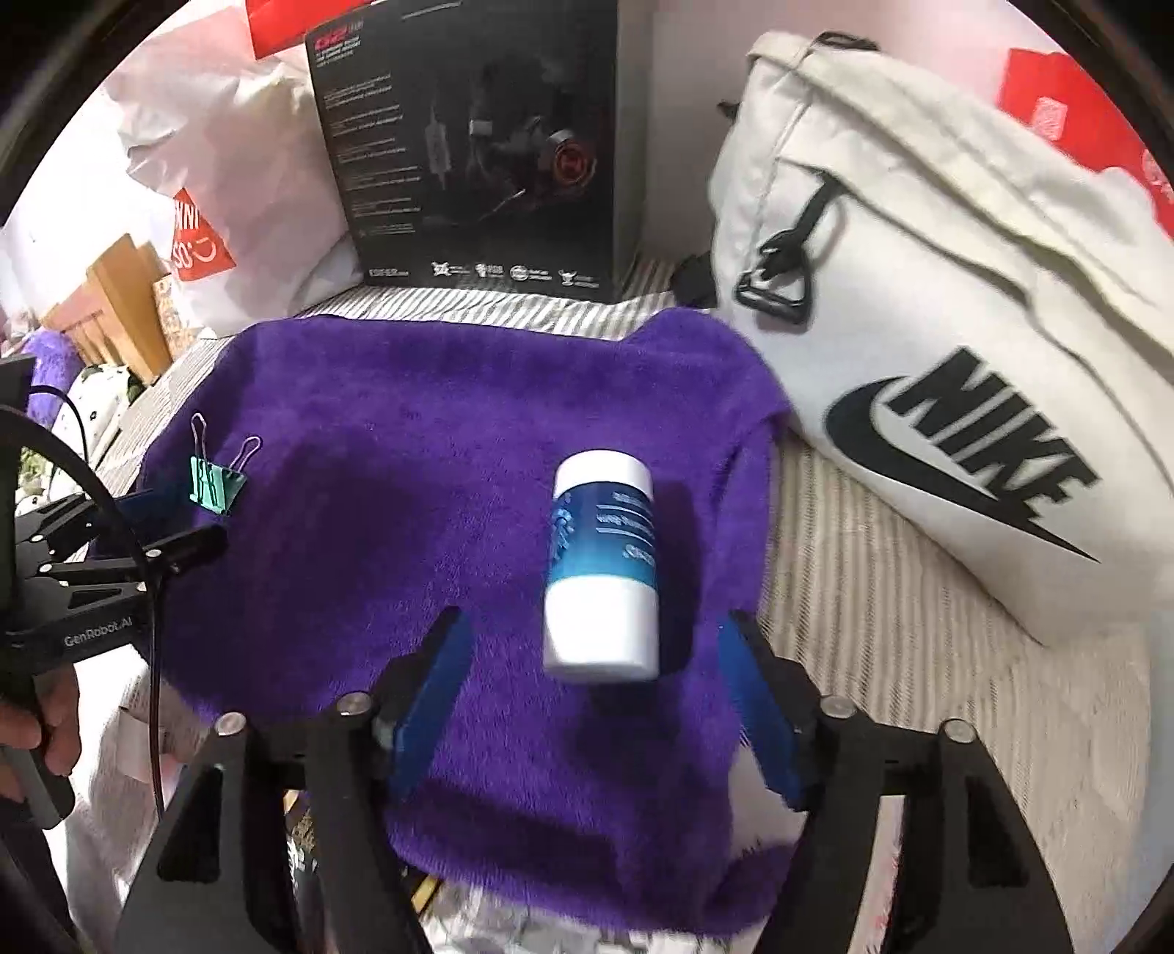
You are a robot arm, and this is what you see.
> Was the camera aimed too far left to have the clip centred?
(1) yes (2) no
(2) no
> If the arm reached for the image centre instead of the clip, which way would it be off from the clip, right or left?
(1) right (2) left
(1) right
